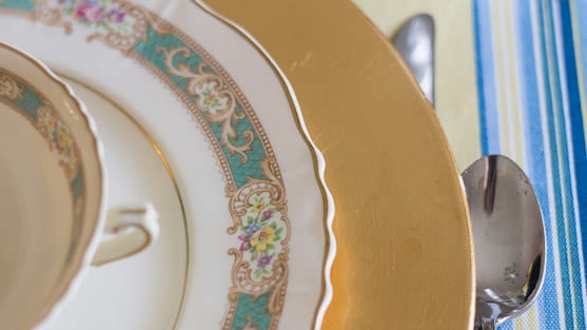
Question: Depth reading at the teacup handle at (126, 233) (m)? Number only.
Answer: 0.341

